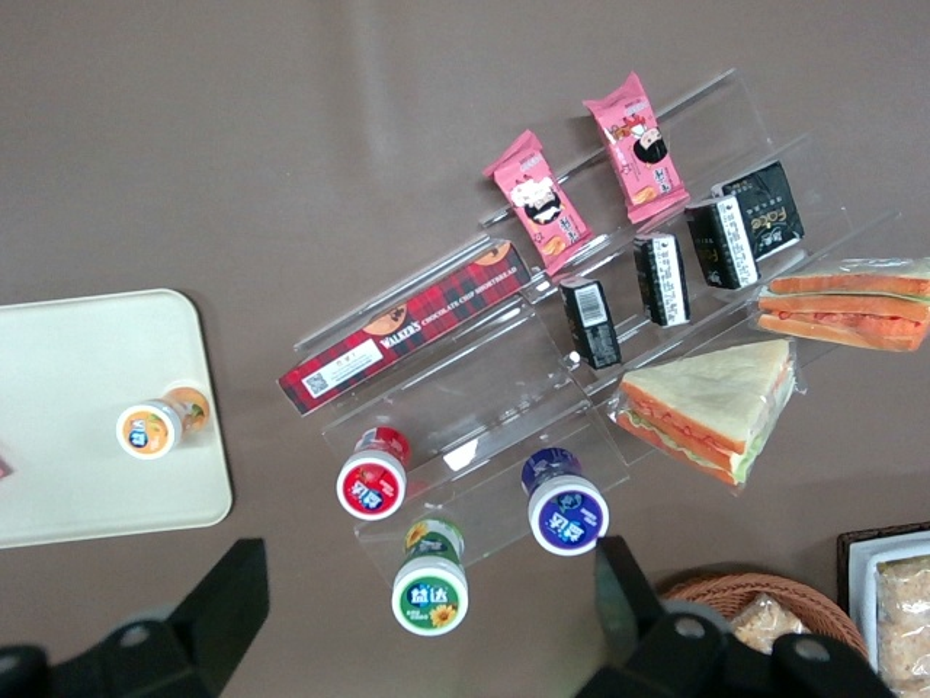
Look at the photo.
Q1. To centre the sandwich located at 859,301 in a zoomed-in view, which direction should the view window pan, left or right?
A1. Right.

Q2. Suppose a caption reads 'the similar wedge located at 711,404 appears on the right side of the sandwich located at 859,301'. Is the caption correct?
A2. No.

